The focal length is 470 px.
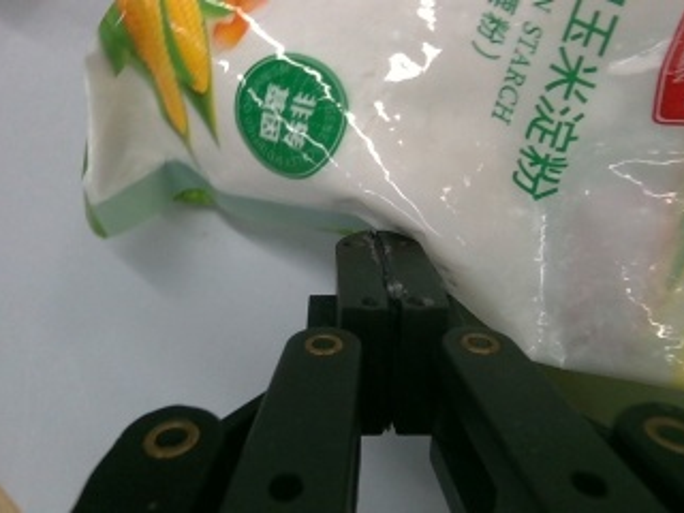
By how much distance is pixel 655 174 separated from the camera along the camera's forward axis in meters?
0.081

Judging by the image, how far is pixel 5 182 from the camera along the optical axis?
17.1 centimetres

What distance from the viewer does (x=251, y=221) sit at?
0.137 m

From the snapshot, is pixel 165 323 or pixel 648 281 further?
pixel 165 323

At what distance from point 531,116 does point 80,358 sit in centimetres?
13.8

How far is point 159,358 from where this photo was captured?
0.437ft

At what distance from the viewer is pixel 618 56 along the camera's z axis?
81 mm

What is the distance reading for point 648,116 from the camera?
80 mm

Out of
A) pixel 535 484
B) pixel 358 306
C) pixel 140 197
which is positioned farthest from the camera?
pixel 140 197

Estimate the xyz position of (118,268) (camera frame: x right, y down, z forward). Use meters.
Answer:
(-0.070, 0.004, 0.146)

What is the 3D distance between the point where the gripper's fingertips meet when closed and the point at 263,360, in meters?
0.039

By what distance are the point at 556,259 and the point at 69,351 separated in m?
0.138

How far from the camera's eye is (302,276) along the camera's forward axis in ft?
0.418

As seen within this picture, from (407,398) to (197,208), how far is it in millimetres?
95

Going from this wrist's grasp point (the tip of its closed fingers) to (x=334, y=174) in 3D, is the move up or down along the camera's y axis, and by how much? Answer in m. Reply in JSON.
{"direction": "up", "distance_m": 0.023}

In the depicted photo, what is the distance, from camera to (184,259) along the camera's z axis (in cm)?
14.1

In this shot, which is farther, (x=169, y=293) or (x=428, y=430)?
(x=169, y=293)

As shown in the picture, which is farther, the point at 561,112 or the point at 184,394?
the point at 184,394

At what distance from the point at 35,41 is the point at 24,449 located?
0.159 m

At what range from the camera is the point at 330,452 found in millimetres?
53

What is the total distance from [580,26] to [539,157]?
24 mm

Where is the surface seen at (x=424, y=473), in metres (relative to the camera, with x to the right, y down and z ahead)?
(0.019, 0.050, 0.107)

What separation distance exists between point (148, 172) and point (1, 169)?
9.7 centimetres

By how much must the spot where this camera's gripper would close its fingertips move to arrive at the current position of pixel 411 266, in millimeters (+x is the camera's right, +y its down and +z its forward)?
(3, -5, -23)

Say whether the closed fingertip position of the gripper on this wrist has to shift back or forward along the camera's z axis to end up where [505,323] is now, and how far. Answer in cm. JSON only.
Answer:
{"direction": "back", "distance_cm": 2.3}

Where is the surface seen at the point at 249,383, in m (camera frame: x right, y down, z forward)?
(-0.025, 0.034, 0.124)

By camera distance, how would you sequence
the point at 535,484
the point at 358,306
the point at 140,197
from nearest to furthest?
the point at 535,484 → the point at 358,306 → the point at 140,197
